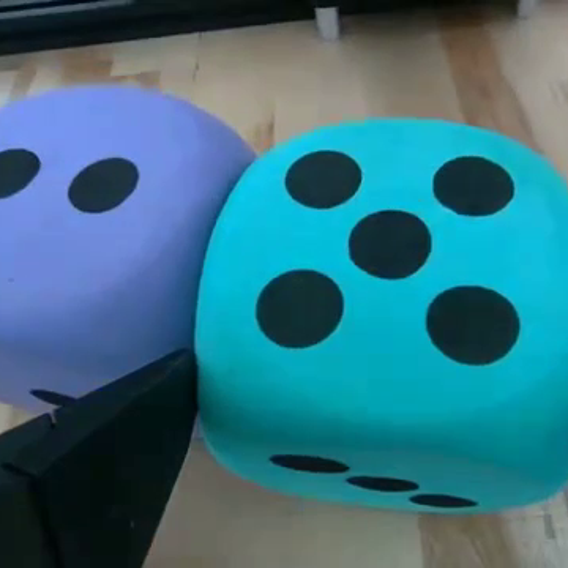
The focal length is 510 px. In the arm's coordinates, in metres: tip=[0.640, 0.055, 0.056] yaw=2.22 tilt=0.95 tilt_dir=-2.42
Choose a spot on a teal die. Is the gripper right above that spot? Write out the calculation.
Teal die: at (390, 316)
Going straight down, the gripper lands at: (390, 372)
Error right in the image ≈ 0.000 m
Error up in the image ≈ 0.004 m
Image right, in the arm's axes = (cos(yaw), sin(yaw)) = (cos(2.22), sin(2.22)) = (-0.605, 0.797)
Image up, in the arm's axes = (-sin(yaw), cos(yaw)) = (-0.797, -0.605)
Move = error right × image right + error up × image up = 0.000 × (-0.605, 0.797) + 0.004 × (-0.797, -0.605) = (-0.003, -0.002) m
New position = tip + move = (0.640, 0.055) + (-0.003, -0.002) = (0.637, 0.053) m
Length of the move = √((-0.003)² + (-0.002)²) = 0.004 m
Lined up (within 0.02 m)? 0.004 < 0.02, so yes
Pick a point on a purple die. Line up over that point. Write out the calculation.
Purple die: at (27, 251)
Going straight down, the gripper lands at: (390, 372)
Error right in the image ≈ -0.079 m
Error up in the image ≈ 0.023 m
Image right, in the arm's axes = (cos(yaw), sin(yaw)) = (cos(2.22), sin(2.22)) = (-0.605, 0.797)
Image up, in the arm's axes = (-sin(yaw), cos(yaw)) = (-0.797, -0.605)
Move = error right × image right + error up × image up = -0.079 × (-0.605, 0.797) + 0.023 × (-0.797, -0.605) = (0.029, -0.077) m
New position = tip + move = (0.640, 0.055) + (0.029, -0.077) = (0.669, -0.022) m
Length of the move = √(0.029² + (-0.077)²) = 0.082 m
Lined up already (within 0.02 m)? 0.082 ≥ 0.02, so no
